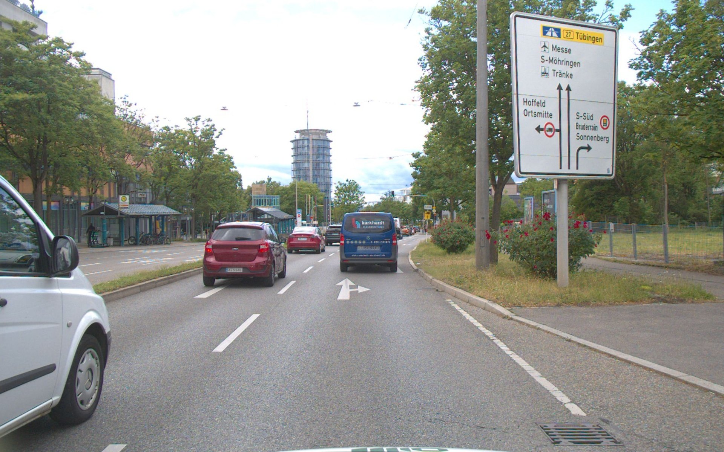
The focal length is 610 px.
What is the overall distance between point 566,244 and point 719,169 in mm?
6890

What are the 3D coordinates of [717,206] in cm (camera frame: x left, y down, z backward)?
(-4272, -185, -7447)

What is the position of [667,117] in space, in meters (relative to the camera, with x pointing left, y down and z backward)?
(-8.26, -2.77, -16.81)

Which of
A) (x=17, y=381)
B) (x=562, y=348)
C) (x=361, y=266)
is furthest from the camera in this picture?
(x=361, y=266)

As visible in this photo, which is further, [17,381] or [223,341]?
[223,341]

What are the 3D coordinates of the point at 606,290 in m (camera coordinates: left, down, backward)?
(-4.22, 1.16, -10.76)

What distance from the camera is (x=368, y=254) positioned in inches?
744

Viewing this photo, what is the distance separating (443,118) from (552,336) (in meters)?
11.8

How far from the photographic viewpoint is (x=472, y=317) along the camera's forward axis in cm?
994

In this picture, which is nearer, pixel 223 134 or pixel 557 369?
pixel 557 369

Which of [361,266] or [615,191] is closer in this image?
[361,266]

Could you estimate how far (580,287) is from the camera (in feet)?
34.8

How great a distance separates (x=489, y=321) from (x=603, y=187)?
6236 centimetres

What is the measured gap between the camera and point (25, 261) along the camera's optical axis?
12.8 feet

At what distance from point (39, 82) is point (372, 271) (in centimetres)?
2344

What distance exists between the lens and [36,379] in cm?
372

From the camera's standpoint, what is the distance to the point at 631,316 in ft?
30.2

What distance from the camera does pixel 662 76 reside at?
17009mm

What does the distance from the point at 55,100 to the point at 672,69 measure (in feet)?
109

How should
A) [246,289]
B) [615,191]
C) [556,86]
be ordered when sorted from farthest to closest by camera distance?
[615,191], [246,289], [556,86]

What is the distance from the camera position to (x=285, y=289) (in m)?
14.1

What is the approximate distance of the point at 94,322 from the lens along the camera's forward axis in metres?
4.67

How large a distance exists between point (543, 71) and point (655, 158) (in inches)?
238
